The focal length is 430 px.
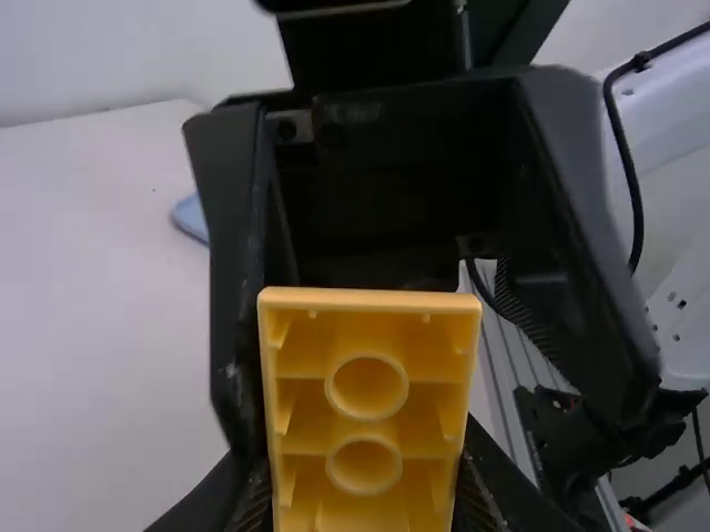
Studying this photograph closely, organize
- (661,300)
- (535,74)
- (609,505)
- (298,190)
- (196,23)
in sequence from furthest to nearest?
(196,23) > (609,505) > (661,300) > (298,190) > (535,74)

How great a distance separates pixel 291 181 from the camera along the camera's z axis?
0.126m

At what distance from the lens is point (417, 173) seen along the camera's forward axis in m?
0.125

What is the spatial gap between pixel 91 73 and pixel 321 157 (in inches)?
26.09

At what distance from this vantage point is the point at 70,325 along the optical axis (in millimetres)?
335

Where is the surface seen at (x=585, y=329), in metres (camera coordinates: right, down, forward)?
(0.039, 0.010, 0.075)

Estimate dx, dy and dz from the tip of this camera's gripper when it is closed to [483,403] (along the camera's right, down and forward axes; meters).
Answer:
(0.149, 0.134, 0.450)

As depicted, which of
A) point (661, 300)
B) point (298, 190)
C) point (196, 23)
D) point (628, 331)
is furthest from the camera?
point (196, 23)

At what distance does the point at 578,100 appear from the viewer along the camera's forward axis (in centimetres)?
9.9

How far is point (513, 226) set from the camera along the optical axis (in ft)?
0.368

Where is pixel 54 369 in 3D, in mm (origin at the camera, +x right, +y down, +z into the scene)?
(-218, 70, 302)

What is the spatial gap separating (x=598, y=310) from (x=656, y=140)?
223mm

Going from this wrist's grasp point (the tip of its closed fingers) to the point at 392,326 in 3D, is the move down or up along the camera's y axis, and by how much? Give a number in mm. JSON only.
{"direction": "up", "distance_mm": 26}

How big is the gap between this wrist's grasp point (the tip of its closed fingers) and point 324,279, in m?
0.057

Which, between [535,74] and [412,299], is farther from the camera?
[535,74]

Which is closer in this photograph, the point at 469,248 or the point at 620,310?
the point at 620,310

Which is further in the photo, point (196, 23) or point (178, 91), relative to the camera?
point (178, 91)

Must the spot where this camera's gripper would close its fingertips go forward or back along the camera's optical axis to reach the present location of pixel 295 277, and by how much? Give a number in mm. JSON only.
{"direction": "forward", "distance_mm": 34}

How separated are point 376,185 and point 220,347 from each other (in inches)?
2.94

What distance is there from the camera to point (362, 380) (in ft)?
0.228

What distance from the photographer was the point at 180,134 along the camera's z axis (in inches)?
28.53

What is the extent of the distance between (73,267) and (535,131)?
414mm

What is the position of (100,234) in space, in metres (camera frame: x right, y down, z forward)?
(-0.267, -0.036, 0.434)

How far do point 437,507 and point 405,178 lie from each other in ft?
0.277

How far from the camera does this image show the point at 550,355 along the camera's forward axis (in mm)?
92

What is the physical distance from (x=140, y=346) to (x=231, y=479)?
33.8cm

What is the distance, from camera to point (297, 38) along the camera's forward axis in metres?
0.116
